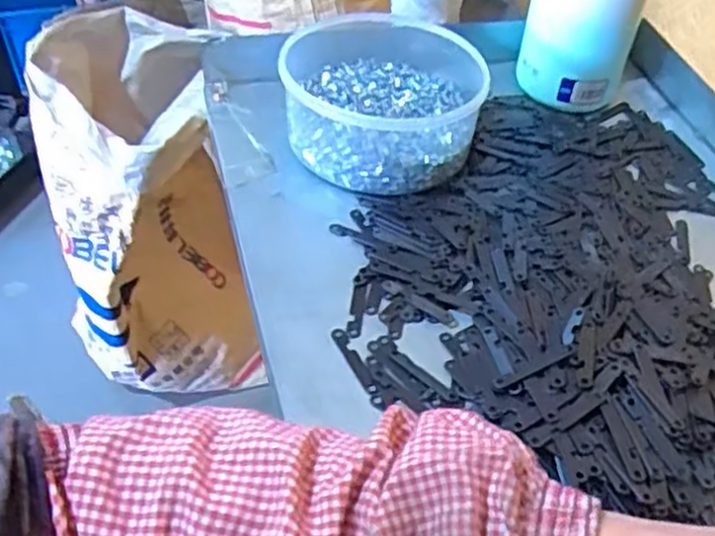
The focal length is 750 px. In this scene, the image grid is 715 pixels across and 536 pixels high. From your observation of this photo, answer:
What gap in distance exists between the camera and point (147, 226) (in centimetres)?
130.7

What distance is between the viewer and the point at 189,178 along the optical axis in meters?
1.46

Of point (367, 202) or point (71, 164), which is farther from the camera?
point (71, 164)

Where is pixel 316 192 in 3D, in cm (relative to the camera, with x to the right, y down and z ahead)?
(-2.8, -5.4, 55.8)

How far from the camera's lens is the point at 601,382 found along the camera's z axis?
1.339 ft

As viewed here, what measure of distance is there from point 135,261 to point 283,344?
2.956 feet

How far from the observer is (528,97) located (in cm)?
65.9

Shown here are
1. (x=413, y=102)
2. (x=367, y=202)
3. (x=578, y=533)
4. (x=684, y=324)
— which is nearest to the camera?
(x=578, y=533)

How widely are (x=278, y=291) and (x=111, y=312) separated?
0.78 m

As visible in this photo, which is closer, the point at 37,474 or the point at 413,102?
the point at 37,474

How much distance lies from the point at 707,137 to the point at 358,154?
32.3cm

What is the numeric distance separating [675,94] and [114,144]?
732 millimetres

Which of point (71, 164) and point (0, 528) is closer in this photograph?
point (0, 528)

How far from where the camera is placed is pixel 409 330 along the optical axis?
45.9 centimetres

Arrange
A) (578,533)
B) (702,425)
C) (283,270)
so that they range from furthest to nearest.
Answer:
1. (283,270)
2. (702,425)
3. (578,533)

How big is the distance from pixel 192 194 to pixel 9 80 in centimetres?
73.5

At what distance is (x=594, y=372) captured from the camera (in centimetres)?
41.3

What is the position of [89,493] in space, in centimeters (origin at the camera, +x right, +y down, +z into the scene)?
(-10.5, 9.0, 30.6)

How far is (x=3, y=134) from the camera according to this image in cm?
182.4

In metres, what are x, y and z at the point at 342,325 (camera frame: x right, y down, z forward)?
(-0.008, 0.035, 0.462)

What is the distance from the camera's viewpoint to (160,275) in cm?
132.6

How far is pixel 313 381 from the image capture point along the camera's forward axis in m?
0.44

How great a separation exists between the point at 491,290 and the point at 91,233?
0.79 metres
